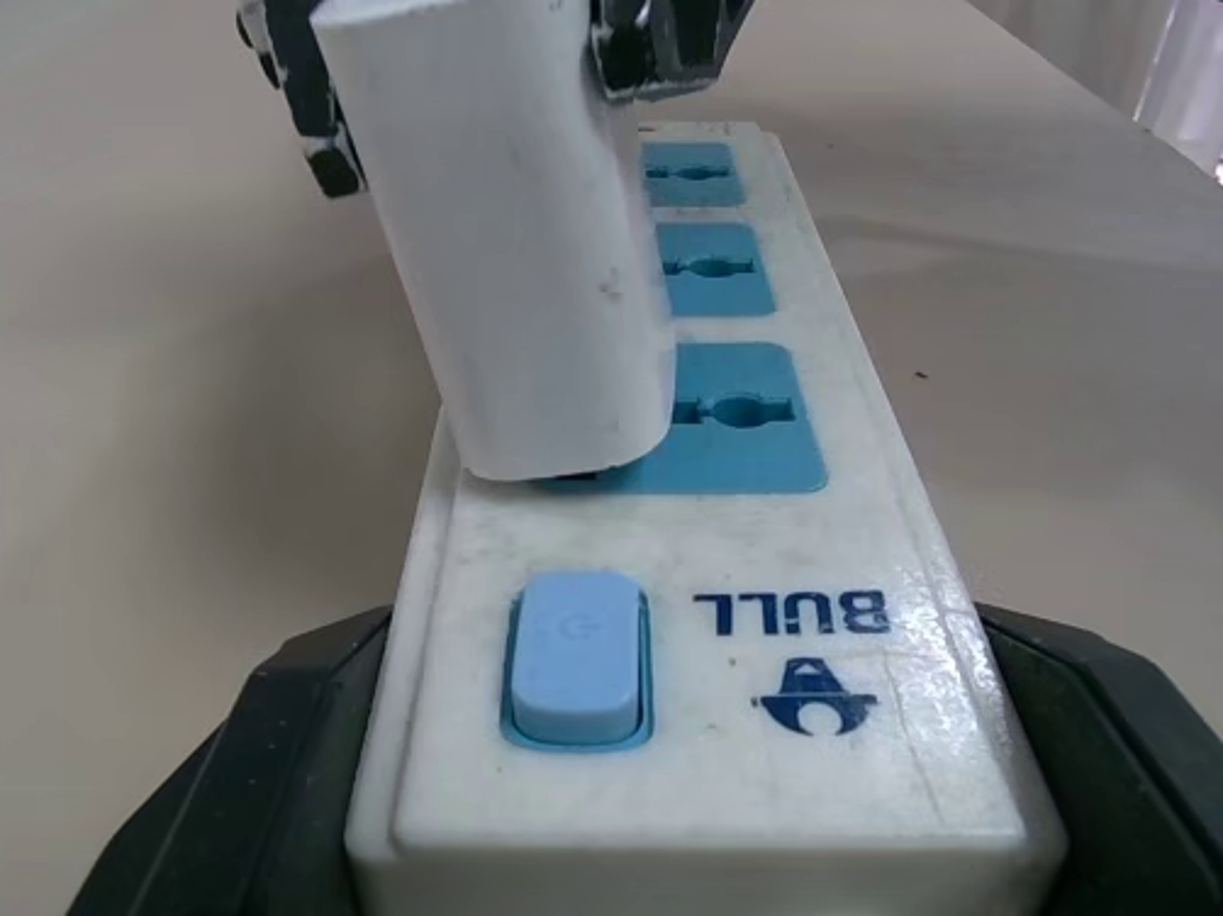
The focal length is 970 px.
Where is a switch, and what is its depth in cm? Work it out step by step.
Pixel: (576, 673)
Edges: (511, 655), (640, 660)
Span in the image = √((640 - 511)² + (660 - 655)²) = 129 px
True span ≈ 1.1 cm
Depth = focal length × true span / span in the image = 970 × 1.1 / 129 = 8.3 cm
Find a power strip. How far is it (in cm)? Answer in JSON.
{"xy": [583, 880], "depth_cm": 7.6}
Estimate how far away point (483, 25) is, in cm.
6.9
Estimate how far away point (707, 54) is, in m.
0.076
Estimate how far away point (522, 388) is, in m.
0.092
